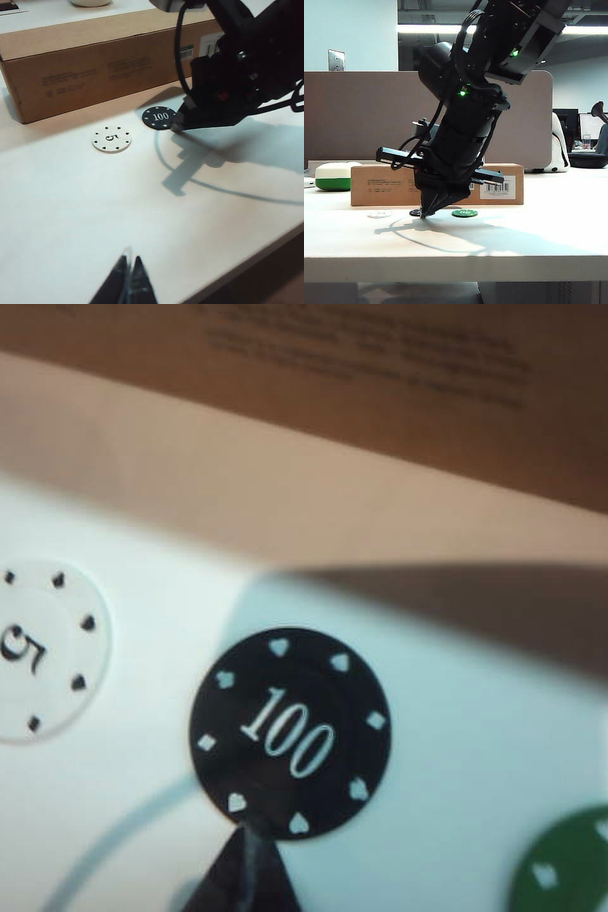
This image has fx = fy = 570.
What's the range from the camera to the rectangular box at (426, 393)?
95 mm
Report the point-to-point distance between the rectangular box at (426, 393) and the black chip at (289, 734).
65 mm
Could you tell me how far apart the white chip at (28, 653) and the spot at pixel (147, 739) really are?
33 mm
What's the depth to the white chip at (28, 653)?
124 mm
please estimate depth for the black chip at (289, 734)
109 mm
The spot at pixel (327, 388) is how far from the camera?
106 mm
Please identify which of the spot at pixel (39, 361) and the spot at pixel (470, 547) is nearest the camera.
the spot at pixel (470, 547)
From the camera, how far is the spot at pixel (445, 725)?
104 mm
